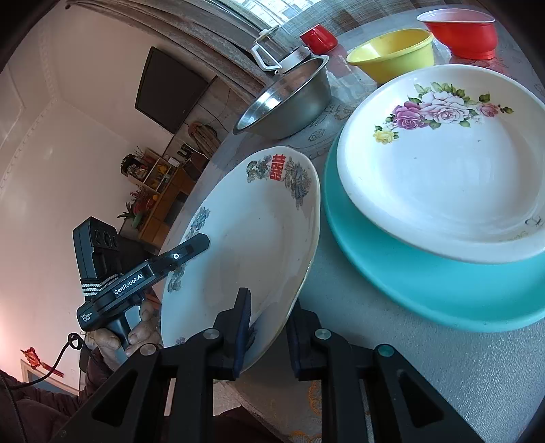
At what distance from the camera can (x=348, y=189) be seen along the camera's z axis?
9.4 cm

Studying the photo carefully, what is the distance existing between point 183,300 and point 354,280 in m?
0.17

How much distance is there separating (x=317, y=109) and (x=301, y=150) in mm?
64

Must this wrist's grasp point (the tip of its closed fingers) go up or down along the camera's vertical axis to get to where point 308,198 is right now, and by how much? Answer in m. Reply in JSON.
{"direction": "up", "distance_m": 0.057}

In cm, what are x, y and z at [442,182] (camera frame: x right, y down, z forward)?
(9.0, -2.8, 7.7)

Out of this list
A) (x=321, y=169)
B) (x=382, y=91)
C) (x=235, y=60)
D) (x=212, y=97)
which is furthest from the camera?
(x=212, y=97)

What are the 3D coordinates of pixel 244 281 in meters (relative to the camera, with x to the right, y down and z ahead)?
(-0.018, 0.034, 0.160)

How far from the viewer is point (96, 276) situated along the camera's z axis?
0.16 metres

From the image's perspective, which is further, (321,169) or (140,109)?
(140,109)

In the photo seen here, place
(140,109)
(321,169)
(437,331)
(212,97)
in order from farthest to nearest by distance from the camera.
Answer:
(140,109), (212,97), (321,169), (437,331)

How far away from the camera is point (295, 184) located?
0.13 m

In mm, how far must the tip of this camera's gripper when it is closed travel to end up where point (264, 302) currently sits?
7

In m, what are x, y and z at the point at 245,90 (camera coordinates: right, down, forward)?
(-0.149, -0.971, 1.130)

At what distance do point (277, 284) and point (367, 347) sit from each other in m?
0.07

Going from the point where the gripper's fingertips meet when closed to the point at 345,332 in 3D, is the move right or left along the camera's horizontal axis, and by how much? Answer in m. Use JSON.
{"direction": "right", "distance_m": 0.038}

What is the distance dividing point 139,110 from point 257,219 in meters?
2.48

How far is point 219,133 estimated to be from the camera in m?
1.78

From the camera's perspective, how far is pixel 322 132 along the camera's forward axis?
0.20 m

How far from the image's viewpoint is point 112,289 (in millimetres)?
148

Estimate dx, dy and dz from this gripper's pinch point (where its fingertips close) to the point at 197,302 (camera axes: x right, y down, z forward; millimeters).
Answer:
(-71, 26, 61)

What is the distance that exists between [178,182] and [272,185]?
2885mm

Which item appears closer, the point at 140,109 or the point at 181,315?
the point at 181,315

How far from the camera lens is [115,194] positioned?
7.980ft

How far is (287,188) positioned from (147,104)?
2331mm

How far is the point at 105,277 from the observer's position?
0.561ft

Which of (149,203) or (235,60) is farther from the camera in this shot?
(149,203)

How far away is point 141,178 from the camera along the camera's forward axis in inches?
103.03
